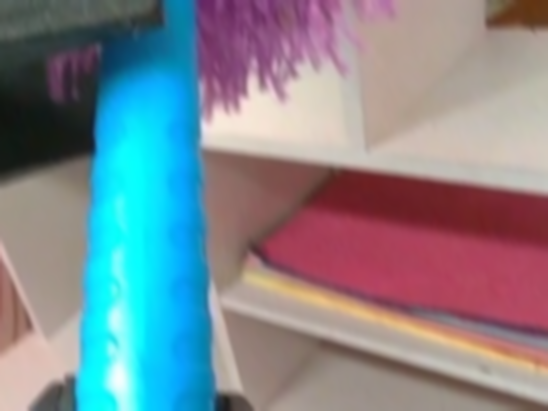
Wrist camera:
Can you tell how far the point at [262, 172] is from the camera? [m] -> 0.558 m
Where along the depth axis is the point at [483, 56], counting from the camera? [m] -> 0.474 m
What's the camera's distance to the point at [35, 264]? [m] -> 0.717 m
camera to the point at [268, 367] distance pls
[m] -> 0.609 m
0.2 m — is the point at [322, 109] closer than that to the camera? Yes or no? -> no
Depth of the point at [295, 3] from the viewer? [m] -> 0.194 m
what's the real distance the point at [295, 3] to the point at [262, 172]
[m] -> 0.365 m
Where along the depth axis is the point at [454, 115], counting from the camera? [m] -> 0.423 m
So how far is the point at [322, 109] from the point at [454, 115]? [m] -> 0.074 m
